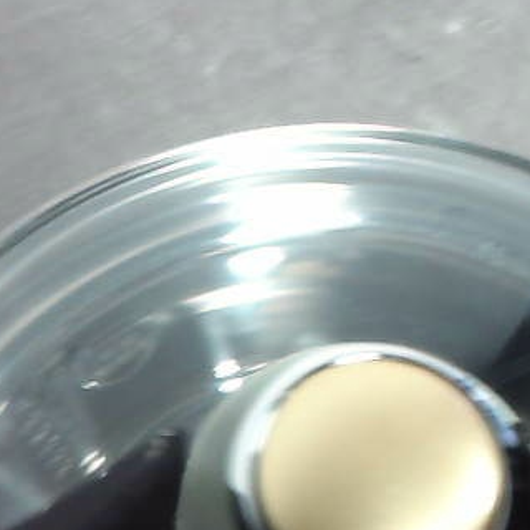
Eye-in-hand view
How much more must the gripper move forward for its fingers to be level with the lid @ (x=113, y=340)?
0.076 meters along the approach axis.
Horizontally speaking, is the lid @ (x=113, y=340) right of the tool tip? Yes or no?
no
